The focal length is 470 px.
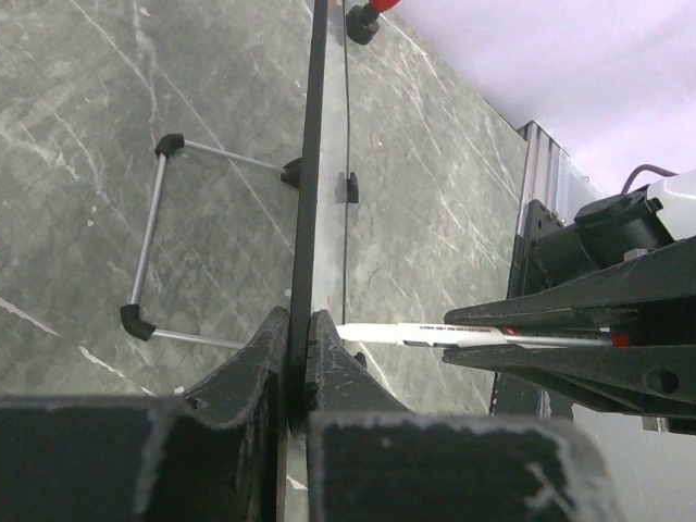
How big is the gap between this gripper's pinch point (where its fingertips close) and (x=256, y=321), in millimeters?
192

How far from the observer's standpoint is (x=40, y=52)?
311 millimetres

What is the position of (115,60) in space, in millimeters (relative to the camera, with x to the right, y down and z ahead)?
(-177, -152, 345)

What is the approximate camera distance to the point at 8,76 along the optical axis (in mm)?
292

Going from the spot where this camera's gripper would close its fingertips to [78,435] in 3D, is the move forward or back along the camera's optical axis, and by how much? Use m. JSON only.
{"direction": "back", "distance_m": 0.117}

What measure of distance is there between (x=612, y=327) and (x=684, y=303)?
0.106ft

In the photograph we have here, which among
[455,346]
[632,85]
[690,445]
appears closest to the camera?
[455,346]

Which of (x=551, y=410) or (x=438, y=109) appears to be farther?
(x=438, y=109)

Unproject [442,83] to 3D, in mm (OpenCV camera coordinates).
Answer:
(126, -240, 642)

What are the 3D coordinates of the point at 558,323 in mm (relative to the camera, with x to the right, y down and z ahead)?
(86, 26, 196)

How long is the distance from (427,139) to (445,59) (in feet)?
0.623

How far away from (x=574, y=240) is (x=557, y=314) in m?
0.395

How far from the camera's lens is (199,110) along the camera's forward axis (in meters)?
0.375

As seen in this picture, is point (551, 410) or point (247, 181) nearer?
point (247, 181)

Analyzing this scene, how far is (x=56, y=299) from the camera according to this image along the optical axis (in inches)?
10.17

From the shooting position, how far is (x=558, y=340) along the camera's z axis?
7.89 inches

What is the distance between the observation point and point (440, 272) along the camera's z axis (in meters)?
0.479

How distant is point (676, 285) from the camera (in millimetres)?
161

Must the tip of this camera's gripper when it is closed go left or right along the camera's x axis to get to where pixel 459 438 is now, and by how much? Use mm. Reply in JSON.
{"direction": "right", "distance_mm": 22}

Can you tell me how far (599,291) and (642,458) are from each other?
1.669ft

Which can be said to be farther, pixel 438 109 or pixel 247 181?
pixel 438 109

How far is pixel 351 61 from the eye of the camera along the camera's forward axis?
0.534 meters

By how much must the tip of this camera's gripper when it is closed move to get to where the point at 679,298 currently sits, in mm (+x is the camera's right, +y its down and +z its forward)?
(125, -6, 13)

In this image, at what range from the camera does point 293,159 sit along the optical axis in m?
0.417

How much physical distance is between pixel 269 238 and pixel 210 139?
0.304ft

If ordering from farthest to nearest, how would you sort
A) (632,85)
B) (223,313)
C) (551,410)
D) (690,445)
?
(632,85) → (690,445) → (551,410) → (223,313)

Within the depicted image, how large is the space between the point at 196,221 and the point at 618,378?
272 mm
